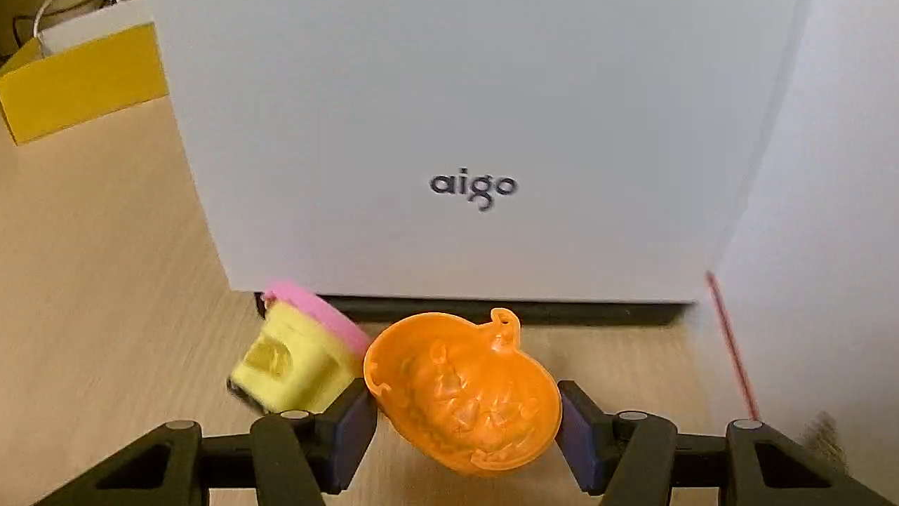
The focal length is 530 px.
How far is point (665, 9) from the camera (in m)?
0.13
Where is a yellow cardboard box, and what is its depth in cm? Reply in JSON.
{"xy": [80, 85], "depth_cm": 36.0}
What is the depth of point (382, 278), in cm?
19.9
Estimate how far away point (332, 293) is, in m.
0.20
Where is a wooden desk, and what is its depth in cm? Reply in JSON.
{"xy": [71, 299], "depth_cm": 22.8}
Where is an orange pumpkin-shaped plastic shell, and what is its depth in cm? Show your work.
Location: (462, 396)
Edge pixels: (419, 315), (513, 470)
Size in pixels = sqrt((513 - 419)^2 + (470 - 315)^2) = 181 px
Real size ≈ 4.7 cm
Distance from the camera = focal length * real size / size in pixels = 530 * 4.7 / 181 = 13.8 cm
